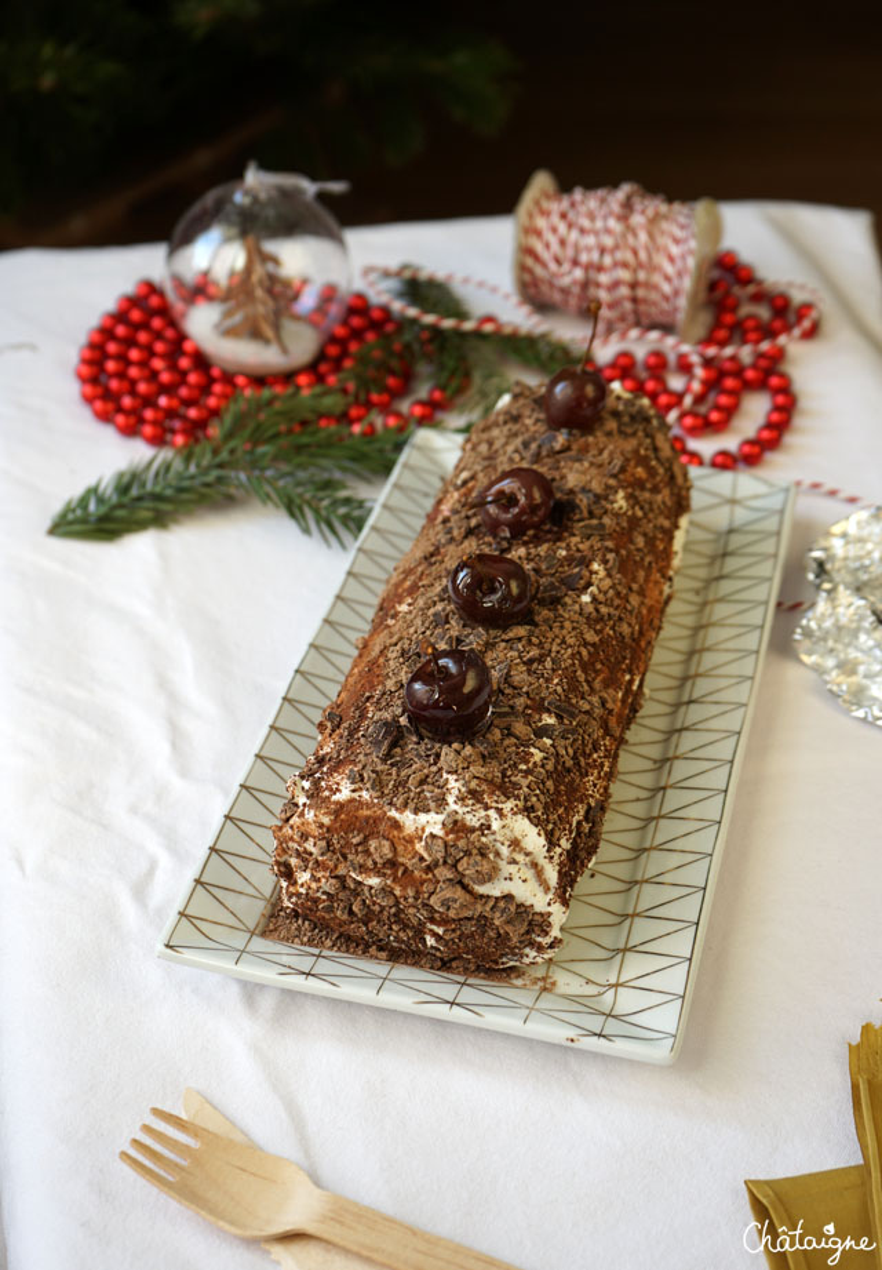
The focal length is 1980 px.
the camera and the yule log cake less than 50 centimeters apart? True or false?
False.

the camera and the chocolate-coated cherry at <576, 392> less than 100 centimeters apart? True or false?
True.

the camera and the ornament hanging loop less than 50 centimeters apart? True or false?
False.

the camera and the rectangular serving platter less than 32 centimeters apart? True or false?
False.

